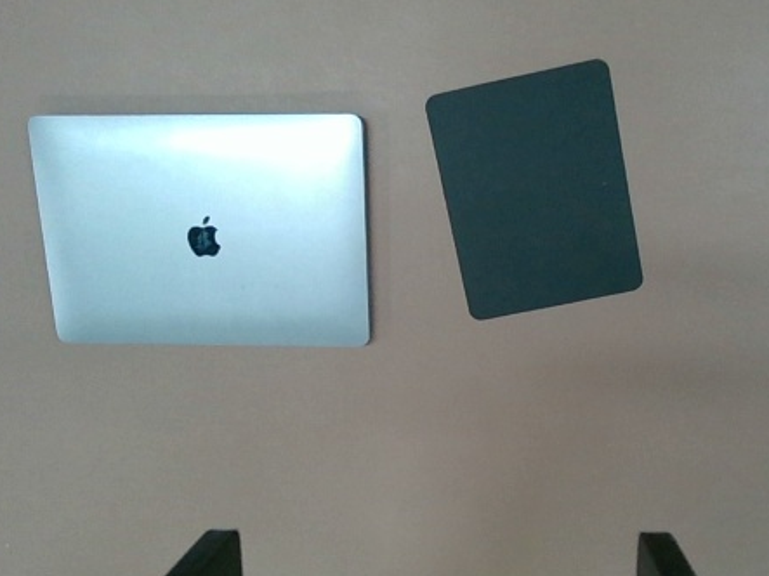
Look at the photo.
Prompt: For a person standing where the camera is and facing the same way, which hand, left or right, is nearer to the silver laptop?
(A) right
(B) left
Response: B

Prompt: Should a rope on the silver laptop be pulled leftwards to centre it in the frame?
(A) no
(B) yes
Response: A

